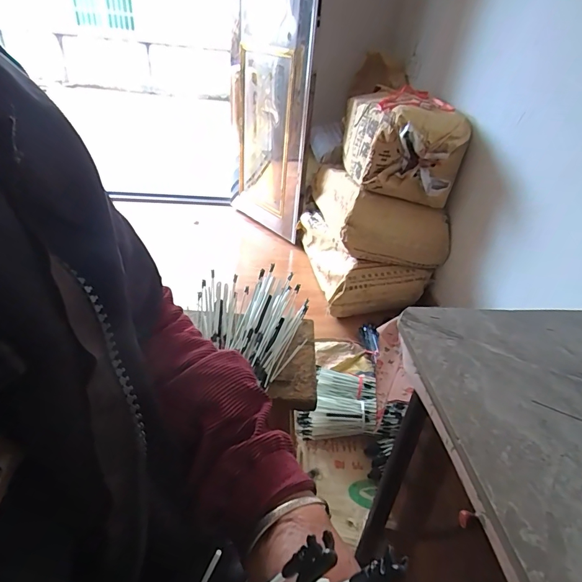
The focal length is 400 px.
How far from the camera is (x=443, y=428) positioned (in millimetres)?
347

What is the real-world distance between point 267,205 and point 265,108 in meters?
0.568

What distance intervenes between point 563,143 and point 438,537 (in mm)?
1299

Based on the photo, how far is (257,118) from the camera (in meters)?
2.481

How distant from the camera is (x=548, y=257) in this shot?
4.774 ft

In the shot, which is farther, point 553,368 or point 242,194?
point 242,194

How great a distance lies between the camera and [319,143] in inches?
93.02

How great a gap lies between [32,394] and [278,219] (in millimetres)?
2286

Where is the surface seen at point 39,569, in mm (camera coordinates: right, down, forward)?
(-103, 114, 164)

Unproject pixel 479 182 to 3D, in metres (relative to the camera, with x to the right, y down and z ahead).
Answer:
(0.660, -0.381, 1.400)

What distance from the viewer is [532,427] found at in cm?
34.3

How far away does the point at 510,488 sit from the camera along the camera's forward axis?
292 millimetres

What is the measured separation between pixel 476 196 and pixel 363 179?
1.347ft

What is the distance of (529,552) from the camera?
0.839 ft

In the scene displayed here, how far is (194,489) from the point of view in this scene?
249 millimetres

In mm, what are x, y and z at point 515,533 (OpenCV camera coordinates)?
(149, 161, 265)

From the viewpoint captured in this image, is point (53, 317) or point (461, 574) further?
point (461, 574)

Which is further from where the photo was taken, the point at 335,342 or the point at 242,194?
the point at 242,194

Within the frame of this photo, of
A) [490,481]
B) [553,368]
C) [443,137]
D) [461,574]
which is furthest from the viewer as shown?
[443,137]

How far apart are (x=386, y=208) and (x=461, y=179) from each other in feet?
0.910

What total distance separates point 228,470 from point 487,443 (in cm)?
21.6

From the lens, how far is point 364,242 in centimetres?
150.9

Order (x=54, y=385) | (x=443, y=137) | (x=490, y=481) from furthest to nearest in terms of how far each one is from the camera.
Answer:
(x=443, y=137) → (x=490, y=481) → (x=54, y=385)
